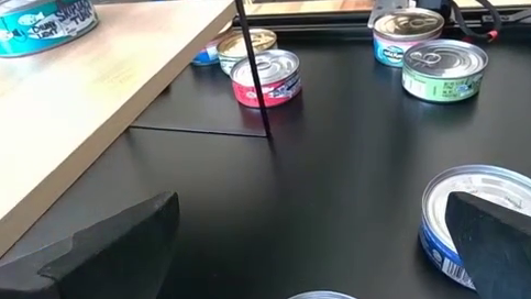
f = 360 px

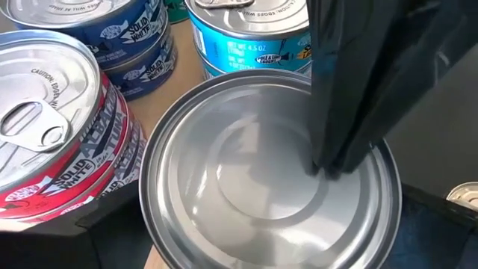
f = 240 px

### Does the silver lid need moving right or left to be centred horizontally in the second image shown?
right

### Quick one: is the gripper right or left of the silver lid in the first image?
left

